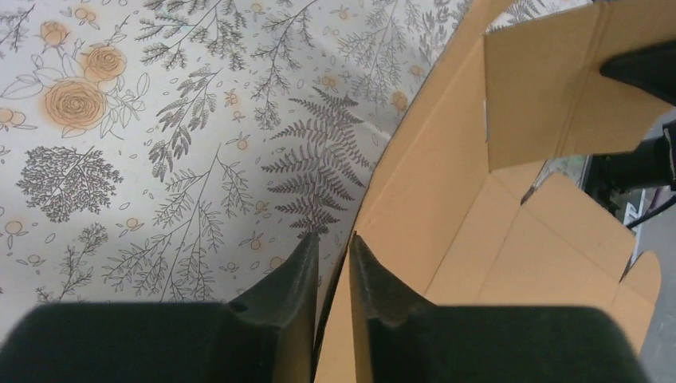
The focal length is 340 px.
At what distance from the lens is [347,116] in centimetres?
34.3

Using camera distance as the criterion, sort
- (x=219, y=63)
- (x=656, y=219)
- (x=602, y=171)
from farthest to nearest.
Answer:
(x=656, y=219)
(x=602, y=171)
(x=219, y=63)

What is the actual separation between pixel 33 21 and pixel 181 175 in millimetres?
157

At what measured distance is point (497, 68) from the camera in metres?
0.226

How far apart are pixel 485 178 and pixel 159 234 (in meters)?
0.315

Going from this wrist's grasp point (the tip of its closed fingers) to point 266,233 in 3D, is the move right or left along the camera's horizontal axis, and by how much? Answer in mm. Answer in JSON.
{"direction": "left", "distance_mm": 62}

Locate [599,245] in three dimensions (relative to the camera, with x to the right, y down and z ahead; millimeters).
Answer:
(322, 62, 421)

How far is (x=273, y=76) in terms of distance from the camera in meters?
0.321

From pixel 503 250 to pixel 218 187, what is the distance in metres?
0.299

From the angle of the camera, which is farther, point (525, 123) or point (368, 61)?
point (368, 61)

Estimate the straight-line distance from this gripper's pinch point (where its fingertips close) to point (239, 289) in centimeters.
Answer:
17.1

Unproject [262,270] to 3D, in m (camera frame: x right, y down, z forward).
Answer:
(-0.067, 0.065, 0.296)

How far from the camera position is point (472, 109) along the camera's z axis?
9.43 inches

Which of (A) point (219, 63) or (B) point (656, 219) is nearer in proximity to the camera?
(A) point (219, 63)

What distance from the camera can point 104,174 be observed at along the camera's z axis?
263 millimetres

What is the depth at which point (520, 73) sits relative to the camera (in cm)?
22.9

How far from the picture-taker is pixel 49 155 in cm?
25.1

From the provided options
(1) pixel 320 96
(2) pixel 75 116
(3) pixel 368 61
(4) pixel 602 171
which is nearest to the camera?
(2) pixel 75 116

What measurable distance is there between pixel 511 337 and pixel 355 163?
0.311 m

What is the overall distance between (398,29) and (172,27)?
231mm

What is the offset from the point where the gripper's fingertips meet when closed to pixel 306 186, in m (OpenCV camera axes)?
(-0.029, -0.027, 0.170)

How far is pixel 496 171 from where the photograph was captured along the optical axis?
366 mm

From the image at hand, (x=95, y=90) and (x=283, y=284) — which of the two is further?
(x=95, y=90)

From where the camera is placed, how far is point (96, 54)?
0.271 m

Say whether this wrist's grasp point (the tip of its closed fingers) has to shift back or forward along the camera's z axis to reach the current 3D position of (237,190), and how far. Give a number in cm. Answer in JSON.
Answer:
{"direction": "forward", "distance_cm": 14.7}

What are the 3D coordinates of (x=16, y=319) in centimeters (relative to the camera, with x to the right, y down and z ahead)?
(-22.2, 8.5, 23.3)

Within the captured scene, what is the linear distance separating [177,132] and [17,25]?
13.3 centimetres
